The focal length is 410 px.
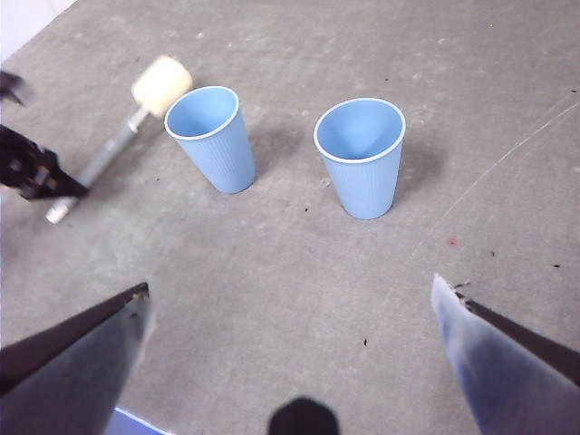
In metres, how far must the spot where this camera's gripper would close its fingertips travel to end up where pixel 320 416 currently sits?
0.249

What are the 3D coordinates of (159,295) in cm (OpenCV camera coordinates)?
(-14.7, 8.6, 43.8)

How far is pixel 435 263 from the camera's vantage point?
39.2cm

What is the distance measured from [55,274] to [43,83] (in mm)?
441

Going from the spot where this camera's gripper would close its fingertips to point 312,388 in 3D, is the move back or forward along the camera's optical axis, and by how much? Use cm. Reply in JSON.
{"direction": "forward", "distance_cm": 21.8}

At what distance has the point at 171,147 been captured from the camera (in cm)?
57.2

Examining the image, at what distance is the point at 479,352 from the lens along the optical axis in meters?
0.107

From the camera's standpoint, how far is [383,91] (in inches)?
21.46

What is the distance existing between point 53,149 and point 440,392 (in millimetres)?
618

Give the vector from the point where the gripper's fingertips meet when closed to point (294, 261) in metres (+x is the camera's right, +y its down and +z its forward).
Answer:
(-0.003, 0.022, 0.294)

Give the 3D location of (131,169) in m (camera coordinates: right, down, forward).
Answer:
(-0.227, -0.063, 0.562)

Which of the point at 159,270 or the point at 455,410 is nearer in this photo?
the point at 455,410

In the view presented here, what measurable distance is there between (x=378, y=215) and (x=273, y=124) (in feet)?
0.690

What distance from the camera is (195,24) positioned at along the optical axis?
75.1 centimetres

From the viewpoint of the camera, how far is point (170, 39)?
73.9 centimetres

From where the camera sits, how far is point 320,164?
49.7 cm

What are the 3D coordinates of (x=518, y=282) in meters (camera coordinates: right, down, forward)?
(0.196, 0.059, 0.364)

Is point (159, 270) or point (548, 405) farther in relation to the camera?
point (159, 270)

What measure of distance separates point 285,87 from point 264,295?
12.72 inches

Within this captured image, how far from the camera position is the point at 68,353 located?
87 mm

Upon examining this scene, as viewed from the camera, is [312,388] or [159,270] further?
[159,270]

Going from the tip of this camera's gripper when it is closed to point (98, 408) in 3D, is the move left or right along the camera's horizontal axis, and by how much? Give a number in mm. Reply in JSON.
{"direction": "left", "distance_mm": 48}

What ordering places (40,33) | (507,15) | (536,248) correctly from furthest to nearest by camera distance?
1. (40,33)
2. (507,15)
3. (536,248)

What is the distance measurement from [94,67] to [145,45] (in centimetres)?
9.9

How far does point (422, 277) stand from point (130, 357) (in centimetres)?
31.9

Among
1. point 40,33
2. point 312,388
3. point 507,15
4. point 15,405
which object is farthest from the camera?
point 40,33

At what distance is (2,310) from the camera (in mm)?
471
